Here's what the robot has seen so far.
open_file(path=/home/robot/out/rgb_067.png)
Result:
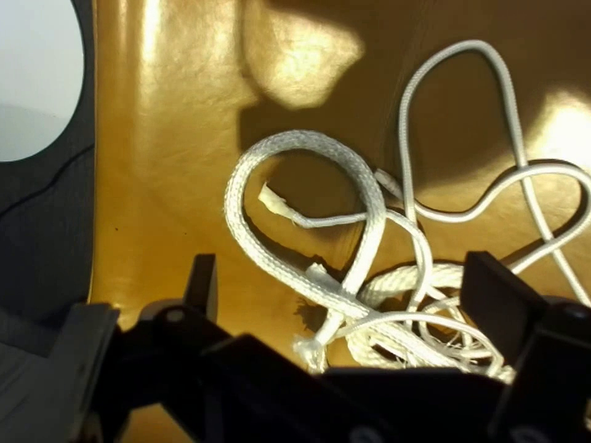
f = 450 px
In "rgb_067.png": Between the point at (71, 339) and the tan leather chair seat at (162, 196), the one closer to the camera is the point at (71, 339).
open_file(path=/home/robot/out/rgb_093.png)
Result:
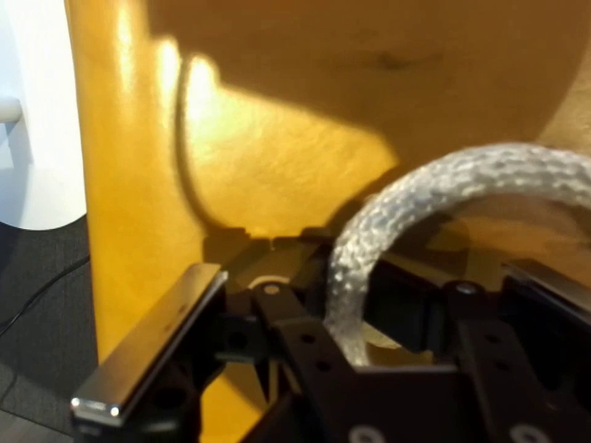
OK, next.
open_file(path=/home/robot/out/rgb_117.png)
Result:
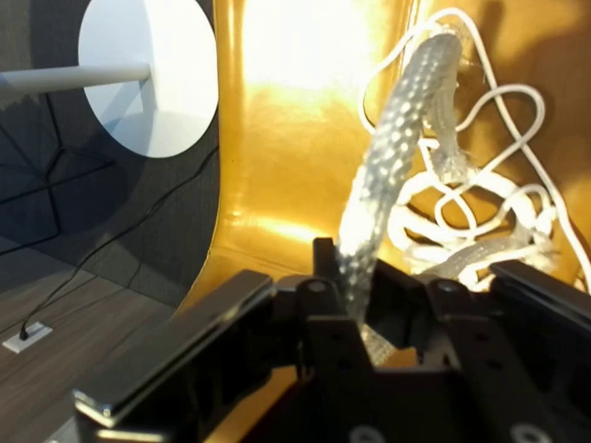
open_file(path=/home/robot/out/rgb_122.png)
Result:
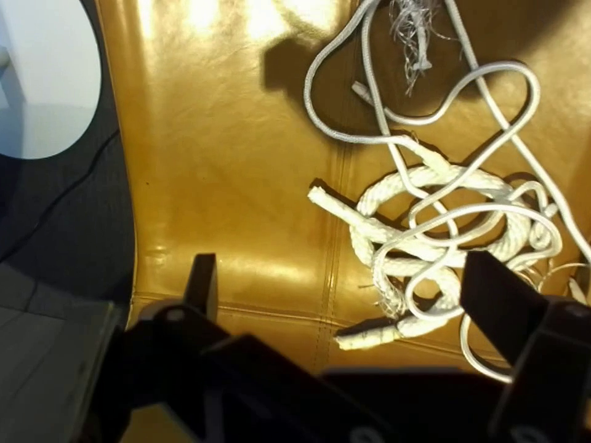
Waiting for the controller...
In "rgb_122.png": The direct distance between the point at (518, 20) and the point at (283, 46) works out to 176 mm.
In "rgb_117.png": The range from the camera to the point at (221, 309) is 113 mm.
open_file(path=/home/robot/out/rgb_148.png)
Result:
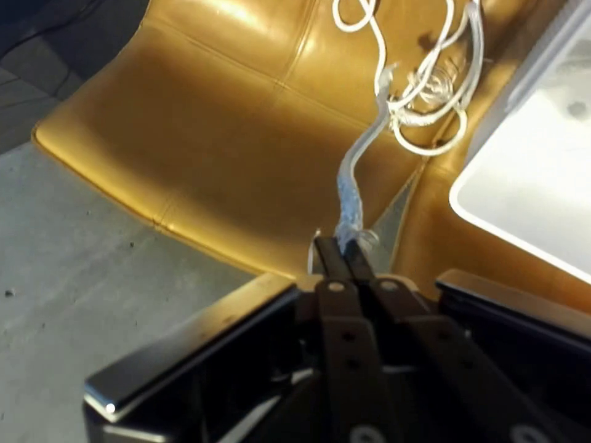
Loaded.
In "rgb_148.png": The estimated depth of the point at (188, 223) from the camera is 452 mm.
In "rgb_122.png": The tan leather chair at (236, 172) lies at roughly 433 mm from the camera.
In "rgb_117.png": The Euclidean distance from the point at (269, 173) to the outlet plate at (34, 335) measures 1465 mm.
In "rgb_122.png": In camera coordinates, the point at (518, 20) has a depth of 343 mm.
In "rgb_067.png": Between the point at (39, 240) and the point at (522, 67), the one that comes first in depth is the point at (522, 67).
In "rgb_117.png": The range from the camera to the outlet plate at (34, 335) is 1607 mm.
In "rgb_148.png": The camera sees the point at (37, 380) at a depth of 408 mm.
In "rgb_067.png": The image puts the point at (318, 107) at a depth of 326 mm.
